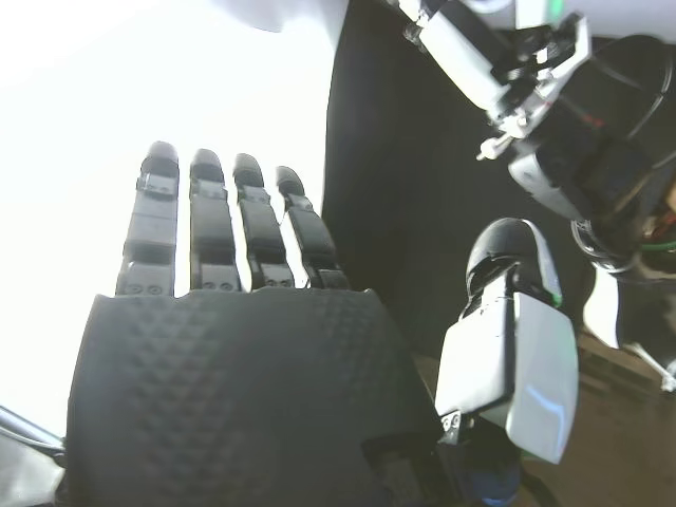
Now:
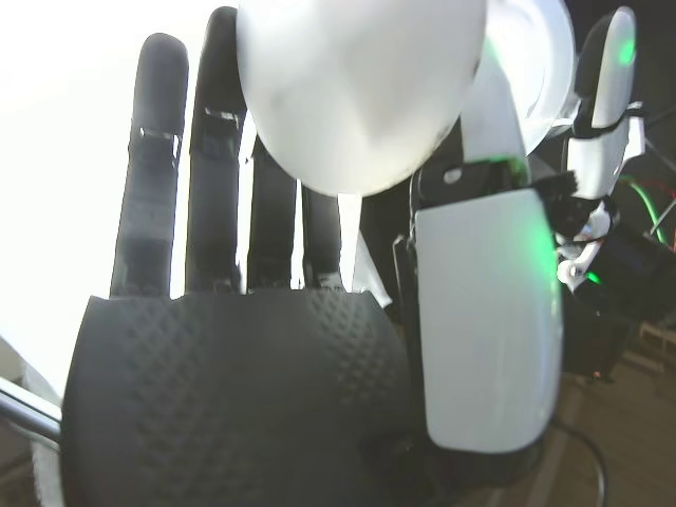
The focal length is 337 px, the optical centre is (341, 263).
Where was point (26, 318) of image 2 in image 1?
out of view
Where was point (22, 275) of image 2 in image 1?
out of view
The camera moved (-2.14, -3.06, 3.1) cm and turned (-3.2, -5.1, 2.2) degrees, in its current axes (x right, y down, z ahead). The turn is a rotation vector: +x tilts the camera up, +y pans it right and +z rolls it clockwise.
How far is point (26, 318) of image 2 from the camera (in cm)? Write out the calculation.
Same point in image 1: out of view, so can't triangulate
Estimated depth ≈ 34.8 cm
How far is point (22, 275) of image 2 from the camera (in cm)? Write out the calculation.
Same point in image 1: out of view, so can't triangulate
Estimated depth ≈ 33.1 cm
